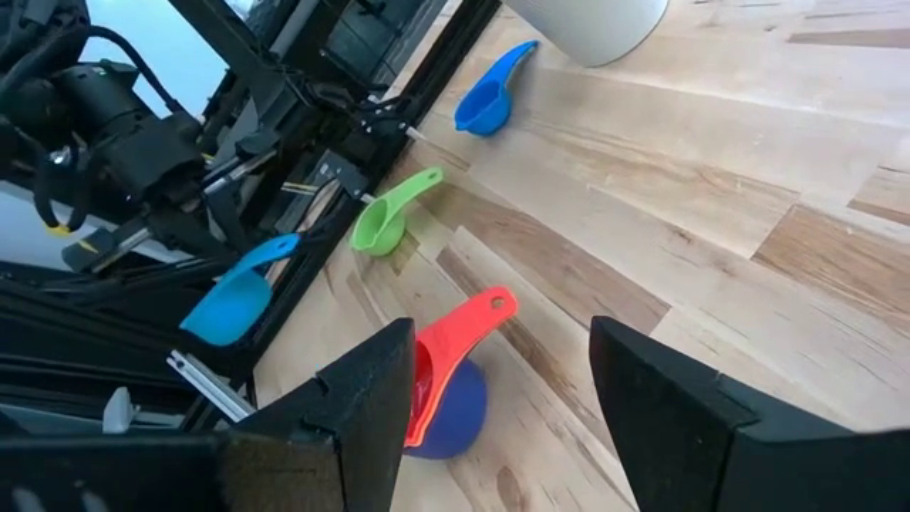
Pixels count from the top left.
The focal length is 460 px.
Give the along-axis distance from the fingertip plane to the white plant pot at column 595, row 29. -> 31.7 cm.
How far should the end effector advance along its axis to be level with the green cup at column 377, row 236? -> 38.6 cm.
Sideways move to line up with the green cup at column 377, row 236, please. -> 10.4 cm to the left.
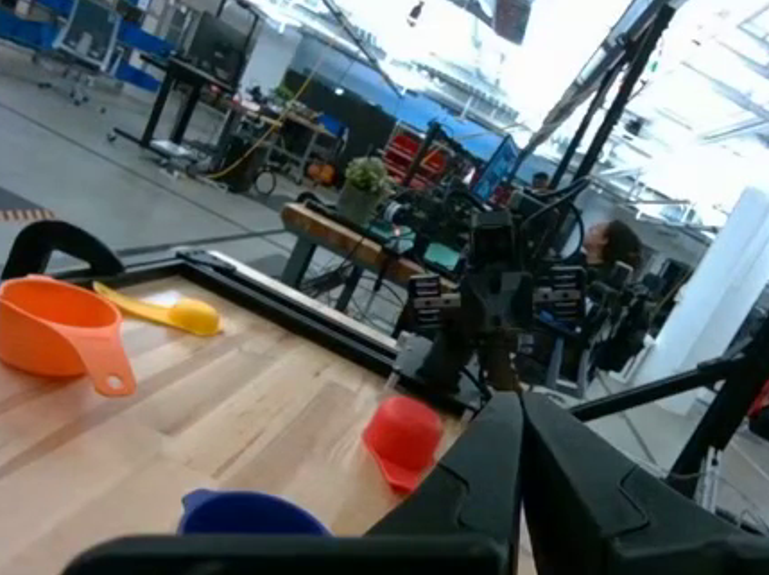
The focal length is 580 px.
Give the along-axis distance from the fingertip plane to the orange handle at column 99, row 348. -> 28.3 cm.
How far should the end effector advance along its axis to be level with the dark blue cup at column 239, row 511? -> 15.5 cm.
Sideways move to line up with the orange handle at column 99, row 348, please. -> 27.7 cm to the left.
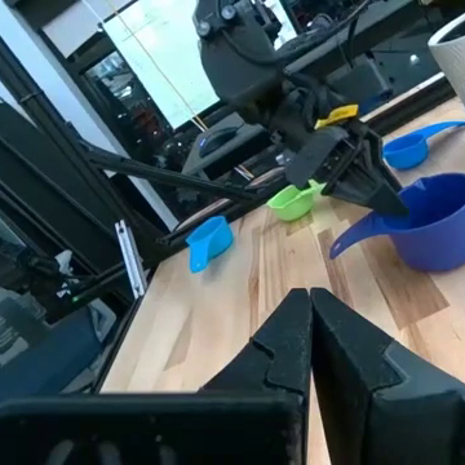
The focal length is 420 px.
Give the along-axis distance from the fingertip plane to the dark blue cup at column 438, row 237. -> 21.8 cm.
Sideways move to line up with the dark blue cup at column 438, row 237, please. -> 12.3 cm to the right.
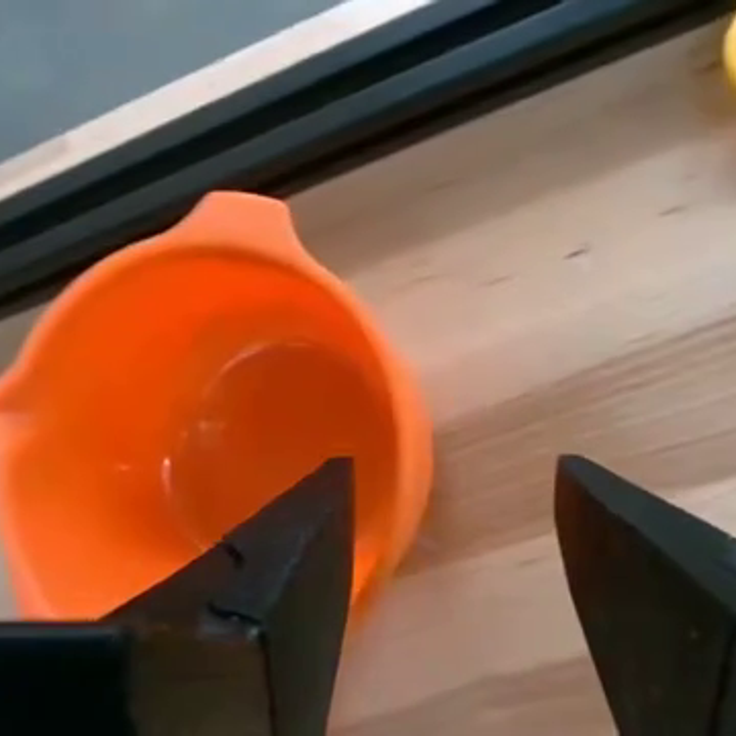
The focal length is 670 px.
Give the along-axis distance from the fingertip plane to the orange cup at column 205, row 375. -> 5.6 cm.
Sideways move to line up with the orange cup at column 205, row 375, please. -> 5.8 cm to the left.
